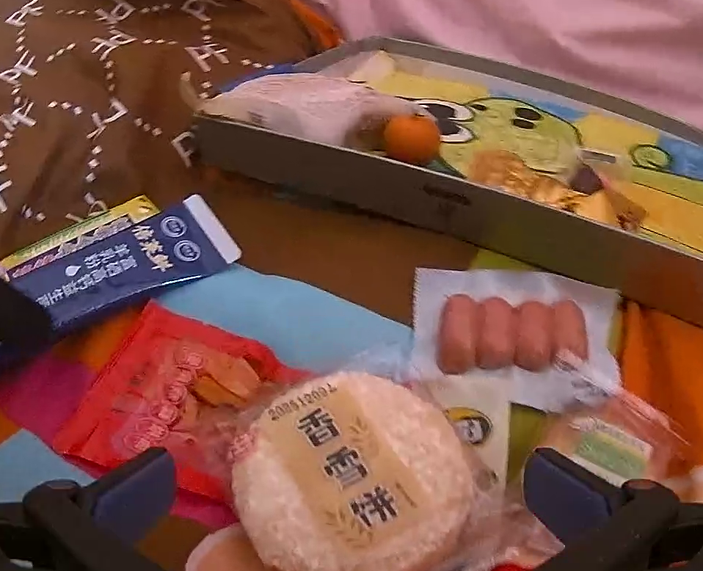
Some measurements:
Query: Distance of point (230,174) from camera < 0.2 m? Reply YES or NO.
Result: NO
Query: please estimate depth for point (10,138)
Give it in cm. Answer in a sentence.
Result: Seen from the camera, point (10,138) lies at a depth of 26.3 cm.
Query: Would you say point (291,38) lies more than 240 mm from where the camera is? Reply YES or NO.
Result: YES
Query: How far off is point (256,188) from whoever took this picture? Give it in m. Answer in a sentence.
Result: Point (256,188) appears at a camera distance of 0.331 m.
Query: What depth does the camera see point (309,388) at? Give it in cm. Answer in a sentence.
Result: Point (309,388) lies at roughly 17.9 cm from the camera.
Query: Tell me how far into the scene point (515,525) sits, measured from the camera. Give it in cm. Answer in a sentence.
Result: The depth of point (515,525) is 16.2 cm.
